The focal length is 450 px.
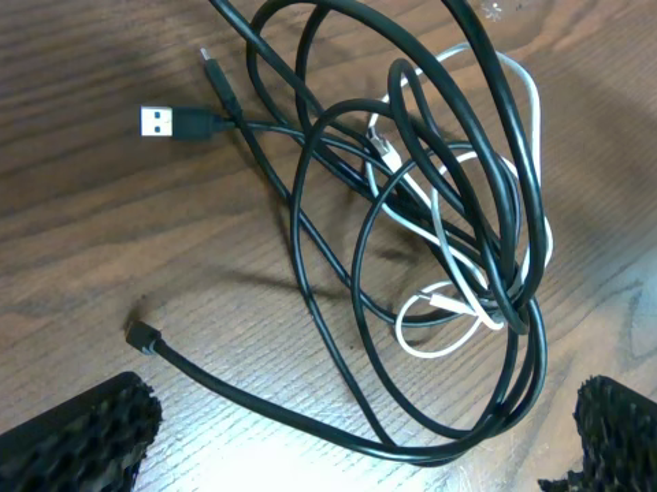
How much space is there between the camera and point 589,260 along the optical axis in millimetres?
290

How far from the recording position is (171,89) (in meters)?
0.221

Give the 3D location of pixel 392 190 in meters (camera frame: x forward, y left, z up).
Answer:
(0.232, -0.034, 0.029)

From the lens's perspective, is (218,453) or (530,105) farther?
(530,105)

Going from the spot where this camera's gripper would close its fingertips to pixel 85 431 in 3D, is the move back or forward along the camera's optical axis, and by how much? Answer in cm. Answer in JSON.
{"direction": "back", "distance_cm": 1.9}

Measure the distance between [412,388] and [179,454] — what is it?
0.119 metres

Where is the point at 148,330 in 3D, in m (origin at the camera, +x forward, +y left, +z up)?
(0.202, 0.078, -0.037)

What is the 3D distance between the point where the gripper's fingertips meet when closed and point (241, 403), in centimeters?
12.7

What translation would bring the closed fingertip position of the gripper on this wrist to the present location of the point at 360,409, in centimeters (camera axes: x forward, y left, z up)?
(13.6, -1.0, -5.1)

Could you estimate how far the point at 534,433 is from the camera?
261 millimetres

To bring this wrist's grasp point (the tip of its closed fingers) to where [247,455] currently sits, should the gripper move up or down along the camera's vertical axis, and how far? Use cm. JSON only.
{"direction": "down", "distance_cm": 6.5}

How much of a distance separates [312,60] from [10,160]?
149 mm

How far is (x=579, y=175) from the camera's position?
29.5cm

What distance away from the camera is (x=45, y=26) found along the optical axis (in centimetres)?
20.8

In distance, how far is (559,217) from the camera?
285 millimetres

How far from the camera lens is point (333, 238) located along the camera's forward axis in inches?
9.32

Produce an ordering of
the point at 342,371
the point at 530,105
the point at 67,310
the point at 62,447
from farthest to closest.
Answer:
the point at 530,105, the point at 342,371, the point at 67,310, the point at 62,447

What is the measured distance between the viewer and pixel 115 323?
7.99 inches

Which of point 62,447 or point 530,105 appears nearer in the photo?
point 62,447

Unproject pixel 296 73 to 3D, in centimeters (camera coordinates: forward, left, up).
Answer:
(23.7, 1.6, 9.2)

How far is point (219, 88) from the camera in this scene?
222 mm

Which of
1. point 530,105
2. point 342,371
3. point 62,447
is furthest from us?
point 530,105

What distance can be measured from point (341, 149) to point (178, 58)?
0.092 meters

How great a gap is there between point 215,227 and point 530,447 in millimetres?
224

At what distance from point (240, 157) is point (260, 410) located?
0.122 m

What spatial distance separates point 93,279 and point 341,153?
0.134 meters
